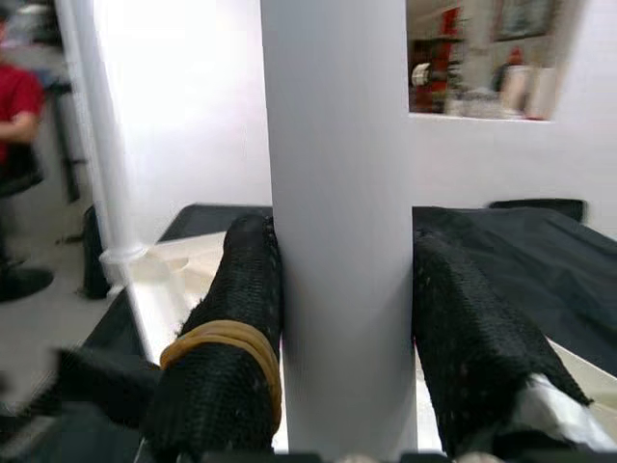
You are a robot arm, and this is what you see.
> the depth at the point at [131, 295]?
The depth is 49.9 centimeters.
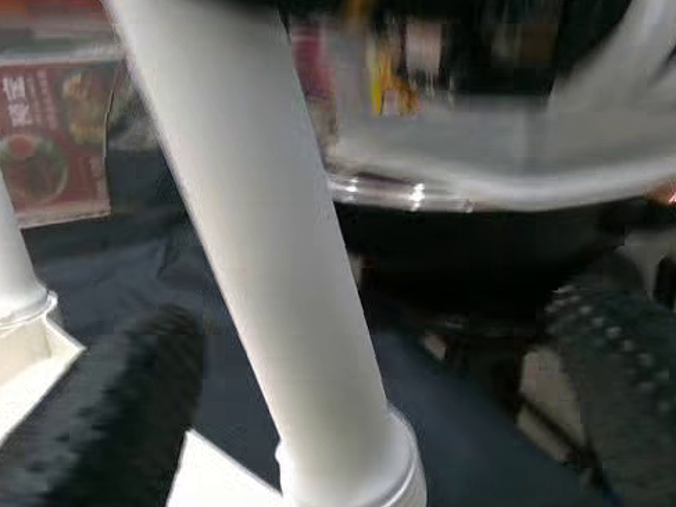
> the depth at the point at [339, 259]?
The depth is 16.3 centimeters.
